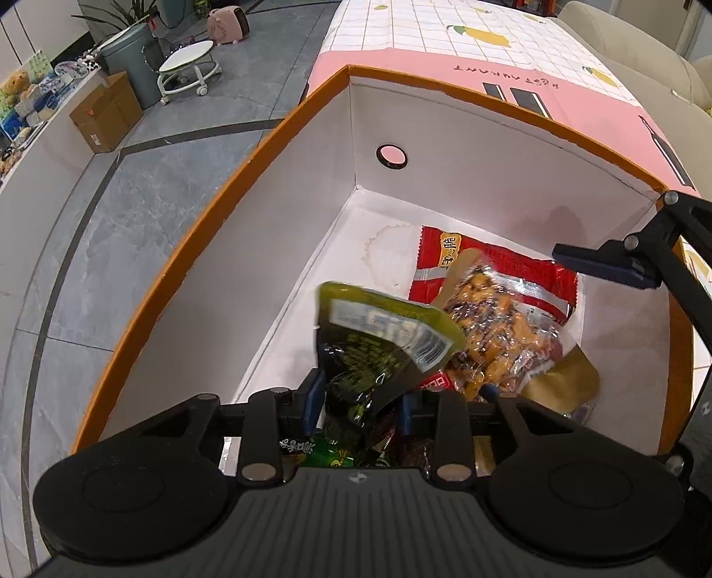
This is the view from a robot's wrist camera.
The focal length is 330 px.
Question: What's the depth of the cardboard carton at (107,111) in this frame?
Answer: About 85.2 centimetres.

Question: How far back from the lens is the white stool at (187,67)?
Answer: About 93.1 centimetres.

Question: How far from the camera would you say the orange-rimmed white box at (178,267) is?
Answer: About 11.0 centimetres.

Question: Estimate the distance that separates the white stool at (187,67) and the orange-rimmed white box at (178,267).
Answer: About 134.6 centimetres.

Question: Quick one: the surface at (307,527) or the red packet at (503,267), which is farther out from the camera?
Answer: The red packet at (503,267).

